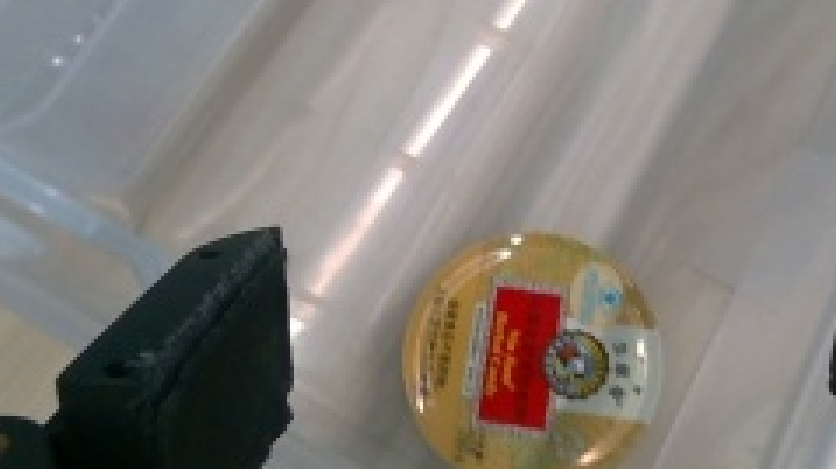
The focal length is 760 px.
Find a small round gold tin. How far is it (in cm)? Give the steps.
Pixel: (536, 355)
Edge pixels: (404, 364), (659, 364)
Size in the image = 659 - 404 = 255 px
Physical size ≈ 6.8 cm
Depth = focal length · physical size / size in the image = 760 · 6.8 / 255 = 20.3 cm
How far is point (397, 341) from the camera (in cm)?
23.2
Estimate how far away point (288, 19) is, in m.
0.26
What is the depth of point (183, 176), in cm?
24.7
